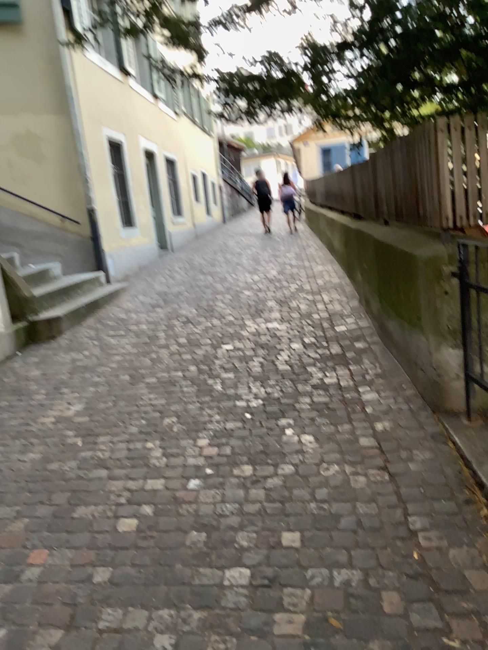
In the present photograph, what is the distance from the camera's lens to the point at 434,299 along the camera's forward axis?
2980mm

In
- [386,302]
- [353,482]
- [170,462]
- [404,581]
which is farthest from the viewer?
[386,302]

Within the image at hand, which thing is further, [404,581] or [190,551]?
[190,551]

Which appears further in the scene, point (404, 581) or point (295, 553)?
point (295, 553)

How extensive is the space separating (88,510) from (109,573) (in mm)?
465

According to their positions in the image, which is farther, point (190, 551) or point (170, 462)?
point (170, 462)

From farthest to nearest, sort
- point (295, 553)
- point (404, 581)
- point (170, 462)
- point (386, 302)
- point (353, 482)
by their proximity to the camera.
point (386, 302), point (170, 462), point (353, 482), point (295, 553), point (404, 581)

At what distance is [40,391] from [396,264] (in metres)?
2.67

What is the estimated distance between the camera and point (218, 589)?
192 centimetres

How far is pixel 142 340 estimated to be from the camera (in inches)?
196

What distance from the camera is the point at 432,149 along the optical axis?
2.94 m

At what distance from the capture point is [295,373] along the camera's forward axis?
3867 millimetres

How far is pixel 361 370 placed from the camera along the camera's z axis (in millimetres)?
3773

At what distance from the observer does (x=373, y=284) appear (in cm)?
420

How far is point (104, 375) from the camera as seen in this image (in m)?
4.16

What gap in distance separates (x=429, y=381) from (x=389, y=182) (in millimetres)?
1546

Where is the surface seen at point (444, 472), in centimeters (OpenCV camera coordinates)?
(92, 69, 247)

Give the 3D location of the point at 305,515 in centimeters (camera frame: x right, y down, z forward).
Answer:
(26, 82, 229)

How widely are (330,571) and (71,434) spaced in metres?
1.86

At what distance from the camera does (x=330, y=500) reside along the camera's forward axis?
2377 mm

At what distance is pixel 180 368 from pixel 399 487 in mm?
2175

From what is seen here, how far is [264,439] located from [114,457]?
2.68 ft

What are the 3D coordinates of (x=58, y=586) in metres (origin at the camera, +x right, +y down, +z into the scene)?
(-0.69, 0.98, 2.00)
